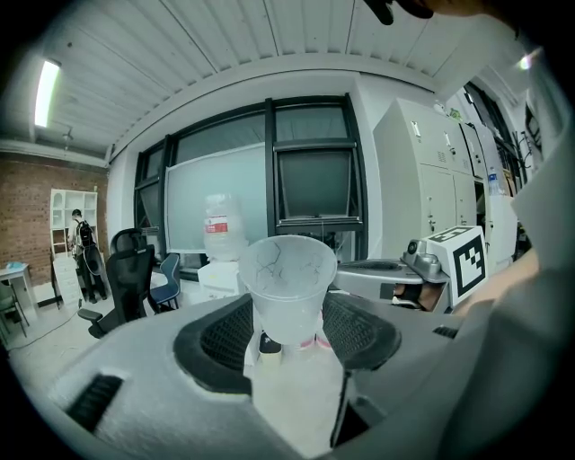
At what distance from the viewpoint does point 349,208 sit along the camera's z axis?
1437 mm

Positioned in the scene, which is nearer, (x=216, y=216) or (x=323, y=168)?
(x=216, y=216)

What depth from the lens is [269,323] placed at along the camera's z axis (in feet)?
0.300

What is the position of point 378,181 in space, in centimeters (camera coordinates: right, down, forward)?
(73.4, -37.1, 93.2)

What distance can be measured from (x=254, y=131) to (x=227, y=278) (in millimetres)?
1655

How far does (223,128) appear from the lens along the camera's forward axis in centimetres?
149.9

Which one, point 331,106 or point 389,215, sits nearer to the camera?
point 389,215

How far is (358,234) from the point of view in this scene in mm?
1319

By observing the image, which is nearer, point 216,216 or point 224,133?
point 216,216

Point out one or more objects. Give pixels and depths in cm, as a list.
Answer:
- cup [287,286]: 10.6 cm

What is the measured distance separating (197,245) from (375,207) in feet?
6.725

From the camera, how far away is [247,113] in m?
1.395

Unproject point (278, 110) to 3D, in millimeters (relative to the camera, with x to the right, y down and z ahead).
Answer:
(-110, -1483, 1378)

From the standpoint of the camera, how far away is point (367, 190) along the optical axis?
3.735ft

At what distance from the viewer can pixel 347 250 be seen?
5.199 ft

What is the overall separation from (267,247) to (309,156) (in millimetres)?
1512

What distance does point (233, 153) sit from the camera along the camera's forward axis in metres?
1.433

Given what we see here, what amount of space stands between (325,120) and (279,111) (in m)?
0.579
